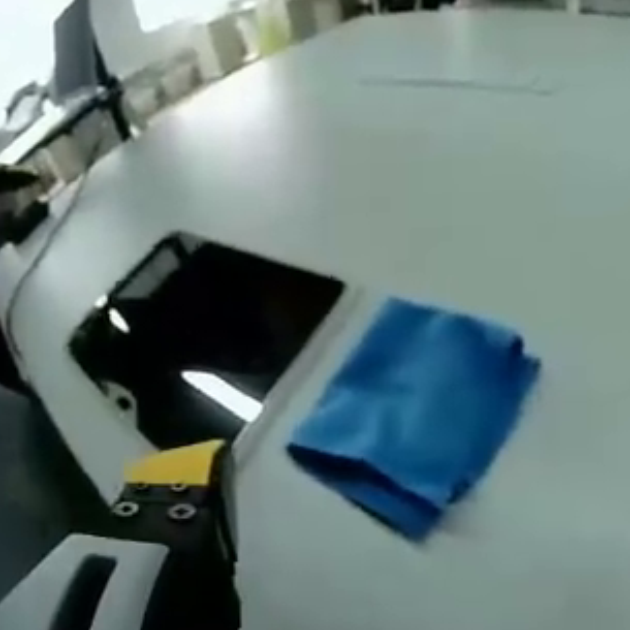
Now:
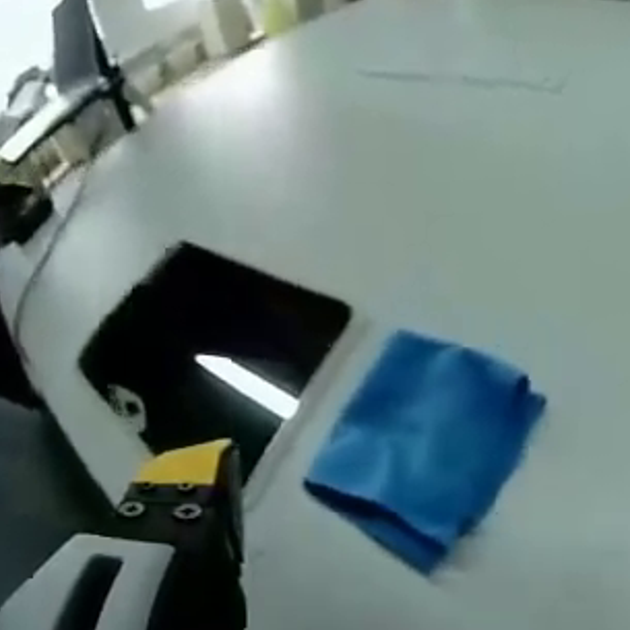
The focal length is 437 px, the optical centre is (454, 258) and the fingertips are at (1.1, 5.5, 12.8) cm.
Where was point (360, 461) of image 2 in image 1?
[349, 423]
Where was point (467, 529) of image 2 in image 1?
[462, 493]
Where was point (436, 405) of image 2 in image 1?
[429, 367]
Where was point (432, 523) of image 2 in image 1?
[425, 483]
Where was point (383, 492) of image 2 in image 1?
[372, 452]
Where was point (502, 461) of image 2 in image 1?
[498, 422]
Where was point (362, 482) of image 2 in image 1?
[350, 442]
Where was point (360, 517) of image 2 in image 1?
[347, 481]
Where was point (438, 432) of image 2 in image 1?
[432, 393]
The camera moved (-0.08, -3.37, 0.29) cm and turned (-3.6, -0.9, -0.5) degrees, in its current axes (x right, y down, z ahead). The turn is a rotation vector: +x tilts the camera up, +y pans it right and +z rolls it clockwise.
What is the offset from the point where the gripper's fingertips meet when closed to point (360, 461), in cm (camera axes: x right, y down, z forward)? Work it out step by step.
Match in image 1: (349, 423)
Lens distortion: too large to triangulate
Depth by eye ≈ 18.9 cm
Right of the camera ≈ -4.5 cm
Down from the camera ≈ 9.7 cm
Offset = (right, down, depth) - fingertips = (-4.5, 9.7, 18.9) - (1.1, 5.5, 12.8) = (-5.6, 4.2, 6.1) cm
Between the fingers? no
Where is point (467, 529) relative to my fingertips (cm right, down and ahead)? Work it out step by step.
Match in image 1: (462, 493)
Lens distortion: too large to triangulate
Depth by eye ≈ 17.5 cm
Right of the camera ≈ 0.6 cm
Down from the camera ≈ 12.7 cm
Offset = (right, down, depth) - fingertips = (0.6, 12.7, 17.5) - (1.1, 5.5, 12.8) = (-0.5, 7.2, 4.7) cm
Between the fingers? no
